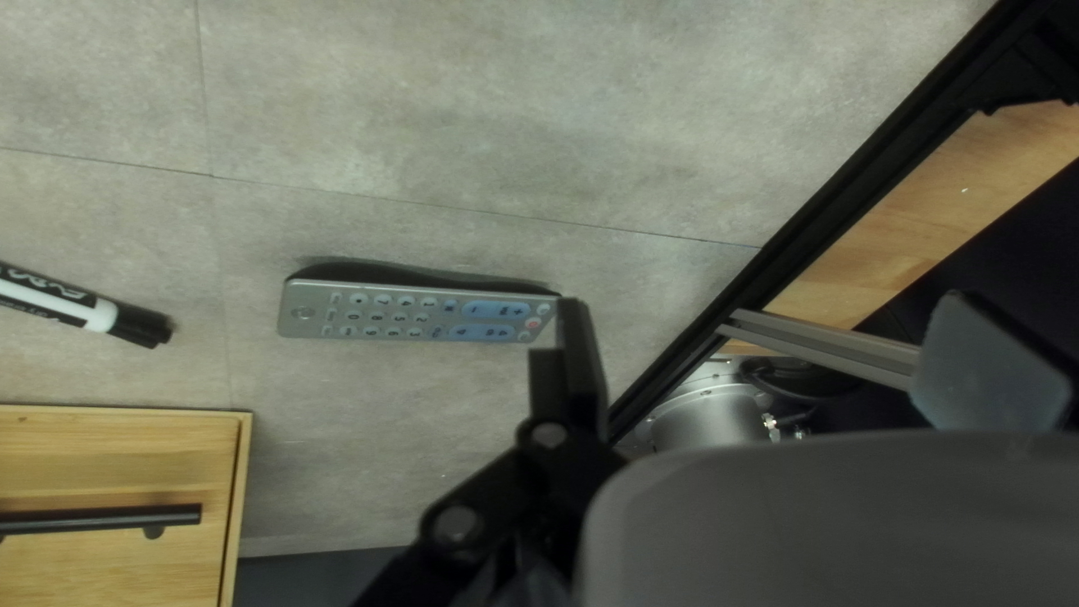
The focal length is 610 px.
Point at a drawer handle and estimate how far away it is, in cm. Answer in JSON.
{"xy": [152, 517], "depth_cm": 34.7}
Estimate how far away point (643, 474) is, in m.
0.083
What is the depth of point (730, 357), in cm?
48.8
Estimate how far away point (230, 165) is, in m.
0.257
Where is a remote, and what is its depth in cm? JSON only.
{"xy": [350, 300], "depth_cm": 30.4}
